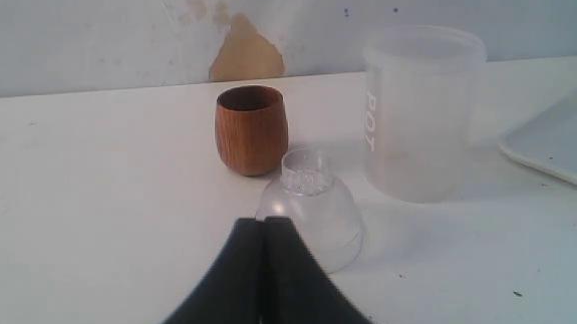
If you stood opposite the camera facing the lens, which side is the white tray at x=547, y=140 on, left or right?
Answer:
left
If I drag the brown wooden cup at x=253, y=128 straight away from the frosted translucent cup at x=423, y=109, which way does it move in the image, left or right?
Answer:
left
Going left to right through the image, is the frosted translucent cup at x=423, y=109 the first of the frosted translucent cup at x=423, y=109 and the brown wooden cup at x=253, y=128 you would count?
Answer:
no
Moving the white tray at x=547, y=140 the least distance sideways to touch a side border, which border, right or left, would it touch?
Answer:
right
